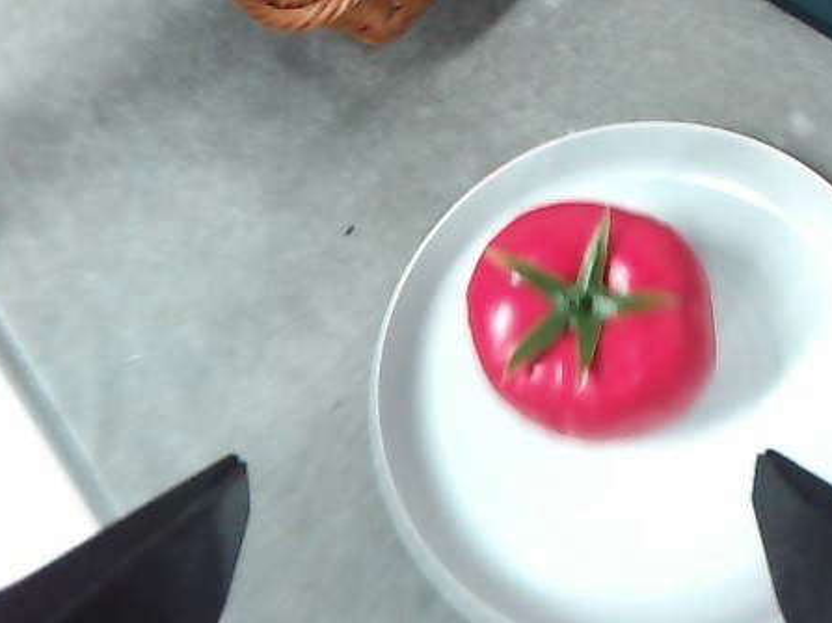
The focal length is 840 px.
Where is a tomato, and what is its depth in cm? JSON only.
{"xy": [590, 309], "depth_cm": 24.9}
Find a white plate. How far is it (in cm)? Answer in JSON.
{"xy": [607, 558], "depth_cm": 27.7}
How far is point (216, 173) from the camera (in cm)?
39.8
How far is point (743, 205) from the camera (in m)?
0.30
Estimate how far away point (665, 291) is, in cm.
24.8
